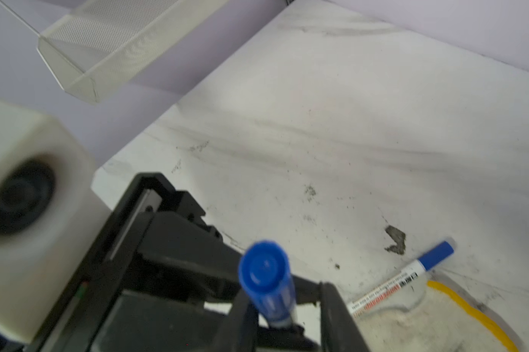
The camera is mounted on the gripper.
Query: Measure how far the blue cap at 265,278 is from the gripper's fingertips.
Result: 1.5 inches.
